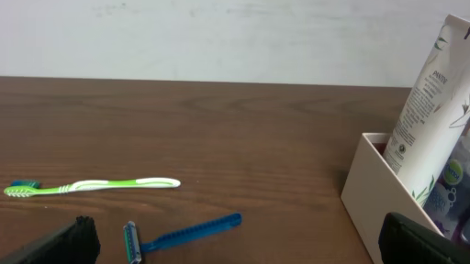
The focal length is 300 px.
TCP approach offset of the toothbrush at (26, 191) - 19 centimetres.
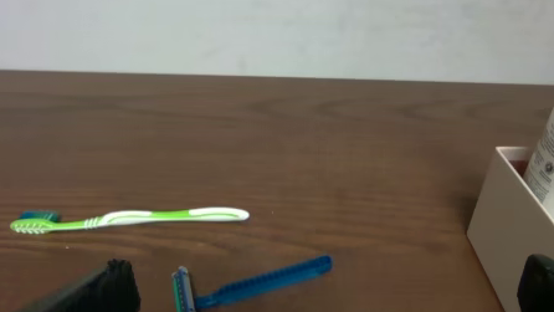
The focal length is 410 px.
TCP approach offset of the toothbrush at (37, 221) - 19 centimetres.
